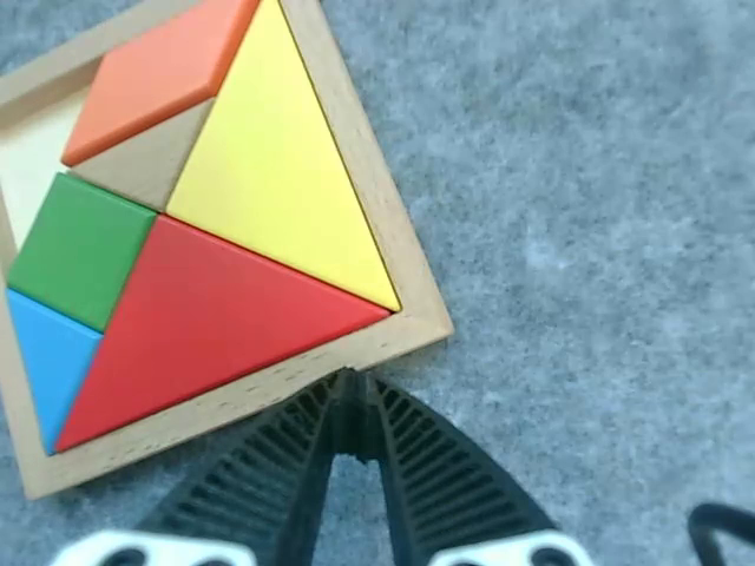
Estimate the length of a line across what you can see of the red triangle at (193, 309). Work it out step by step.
Real size: about 4.6 cm
Edge pixels: (157, 221), (223, 382)
Size in pixels = sqrt((223 - 157)^2 + (382 - 221)^2) = 174 px
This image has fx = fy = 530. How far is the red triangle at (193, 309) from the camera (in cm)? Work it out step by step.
Distance = focal length * real size / size in pixels = 530 * 4.6 / 174 = 14.0 cm
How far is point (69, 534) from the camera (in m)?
0.145
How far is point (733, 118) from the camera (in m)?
0.130
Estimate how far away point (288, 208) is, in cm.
13.7
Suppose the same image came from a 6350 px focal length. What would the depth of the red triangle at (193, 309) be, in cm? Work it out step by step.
Distance = focal length * real size / size in pixels = 6350 * 4.6 / 174 = 167.9 cm
